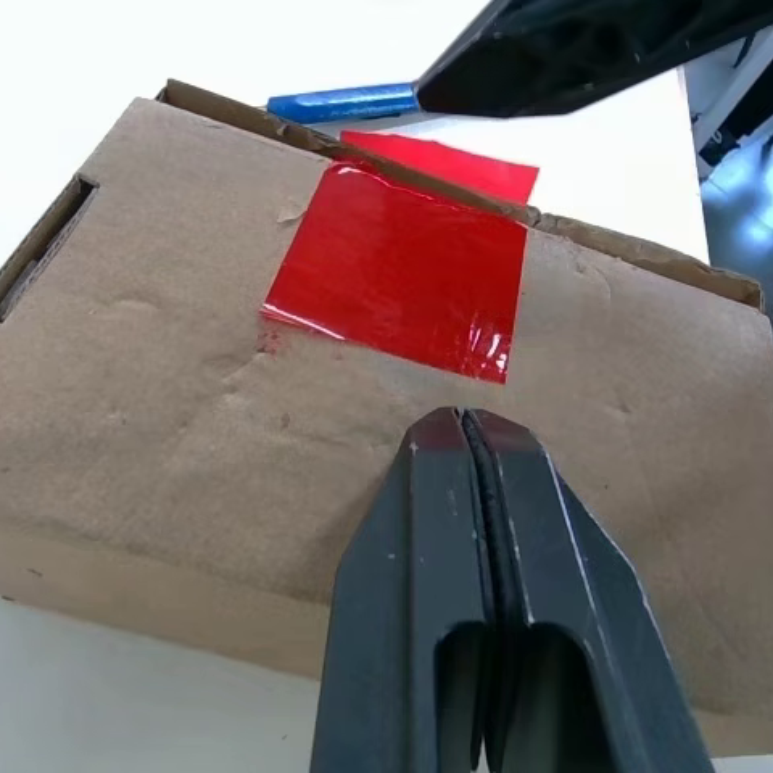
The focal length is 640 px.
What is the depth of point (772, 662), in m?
0.101
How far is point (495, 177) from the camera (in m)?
0.237
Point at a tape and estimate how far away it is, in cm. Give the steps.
Pixel: (401, 271)
Endpoints: (295, 235), (517, 304)
Apparent size = √((517 − 295)² + (304 − 235)²) = 232 px
Actual size ≈ 4.5 cm
Distance from the camera = focal length × actual size ÷ apparent size = 640 × 4.5 ÷ 232 = 12.4 cm
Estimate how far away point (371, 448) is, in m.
0.104
